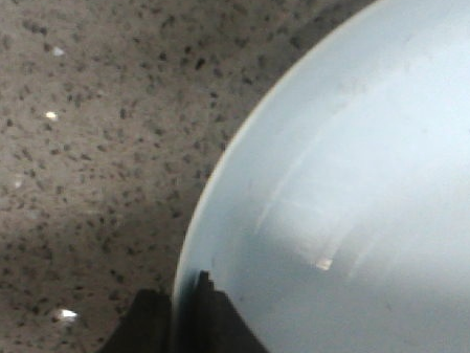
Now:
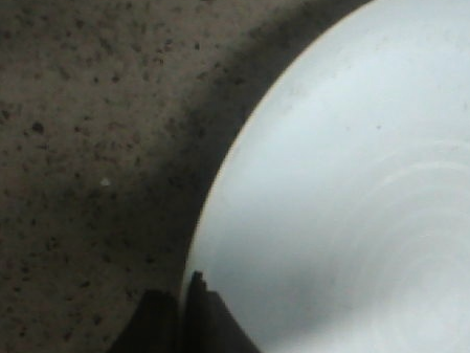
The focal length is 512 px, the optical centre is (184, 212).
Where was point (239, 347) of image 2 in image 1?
on the gripper
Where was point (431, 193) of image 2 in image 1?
out of view
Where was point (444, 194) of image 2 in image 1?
out of view
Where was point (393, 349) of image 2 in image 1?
out of view
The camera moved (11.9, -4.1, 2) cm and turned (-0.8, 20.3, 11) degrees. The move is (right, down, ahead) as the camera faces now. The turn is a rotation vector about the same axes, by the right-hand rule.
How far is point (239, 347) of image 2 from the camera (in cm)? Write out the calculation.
Same point in image 1: it moves with the camera, so can't triangulate
Depth by eye ≈ 9.3 cm
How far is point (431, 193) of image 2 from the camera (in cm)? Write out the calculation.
Same point in image 1: out of view, so can't triangulate
Depth by eye ≈ 16.5 cm
